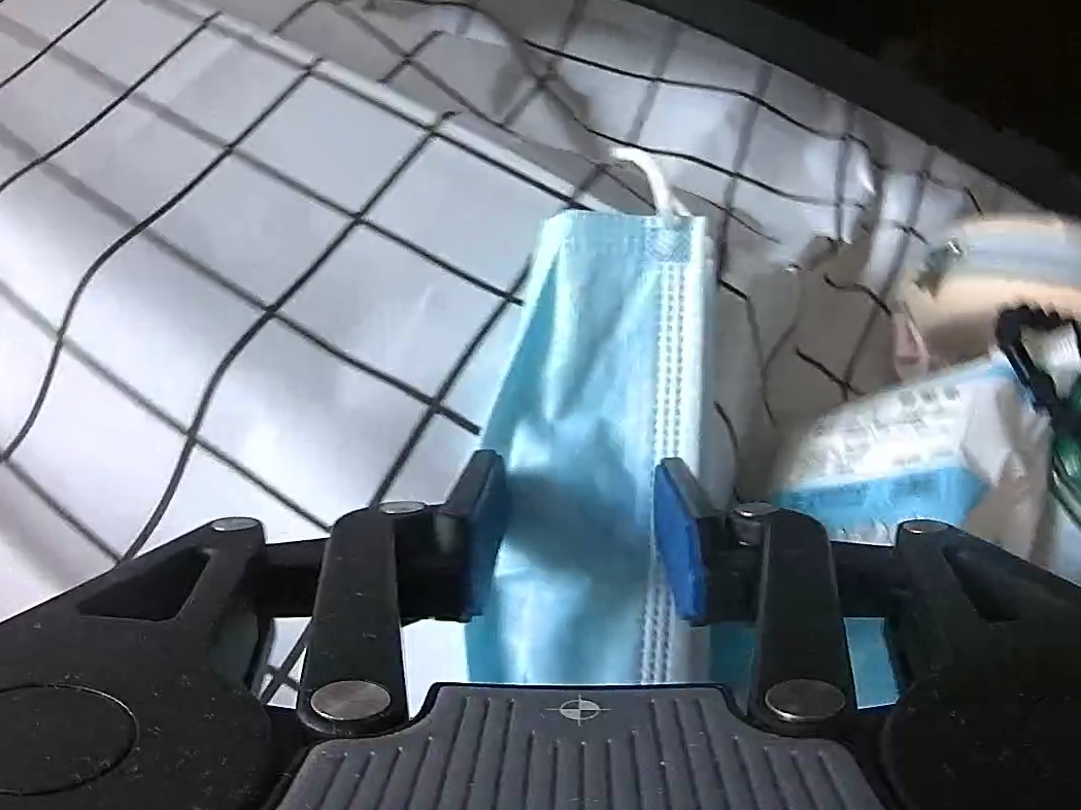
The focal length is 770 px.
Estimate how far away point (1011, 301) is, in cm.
20.0
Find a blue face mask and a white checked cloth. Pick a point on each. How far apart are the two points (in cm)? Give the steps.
Blue face mask: at (605, 379), depth ≈ 15.3 cm
White checked cloth: at (153, 198), depth ≈ 18.4 cm
Offset across the image ≈ 12.7 cm
Depth offset = 18.4 - 15.3 = 3.1 cm
Distance = √(offset across the image² + depth offset²) = √(12.7² + 3.1²) = 13.1 cm
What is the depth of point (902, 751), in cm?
5.2
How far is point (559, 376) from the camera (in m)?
0.153
